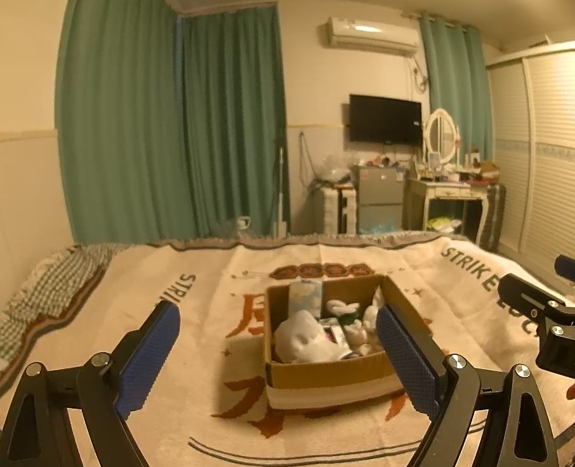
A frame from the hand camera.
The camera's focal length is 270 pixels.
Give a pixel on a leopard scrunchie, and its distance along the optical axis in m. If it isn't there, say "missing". missing
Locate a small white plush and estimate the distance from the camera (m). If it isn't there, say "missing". 340,307, 0.437 meters
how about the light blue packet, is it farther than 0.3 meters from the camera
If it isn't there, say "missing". Yes.
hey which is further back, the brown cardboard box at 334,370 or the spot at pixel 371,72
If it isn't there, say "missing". The spot at pixel 371,72.
